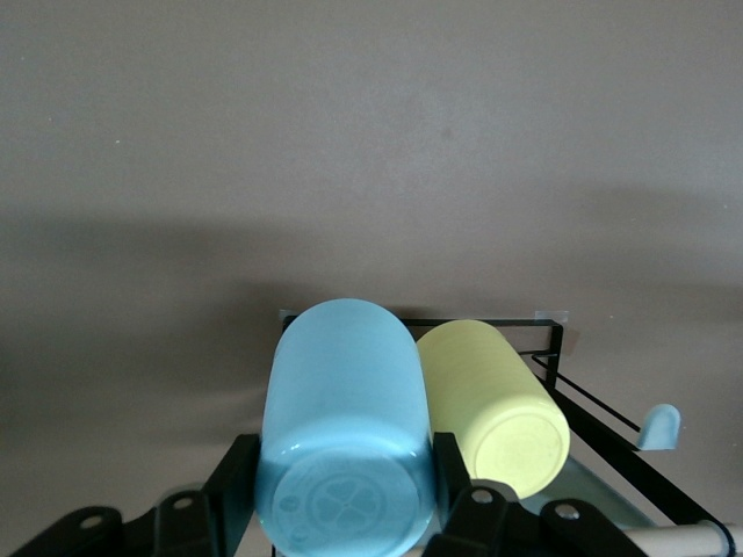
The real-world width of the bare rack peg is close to 2.1 cm.
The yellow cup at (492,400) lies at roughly 20.9 cm from the camera.
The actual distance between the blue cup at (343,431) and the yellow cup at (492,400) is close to 10.4 cm.
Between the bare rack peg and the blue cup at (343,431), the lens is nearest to the blue cup.
